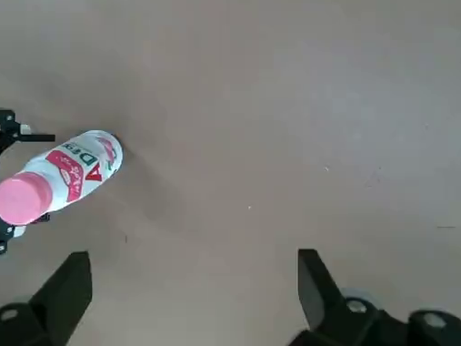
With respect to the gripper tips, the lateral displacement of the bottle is 12.5 cm to the left.
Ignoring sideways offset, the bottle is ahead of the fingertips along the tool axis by 17.3 cm.
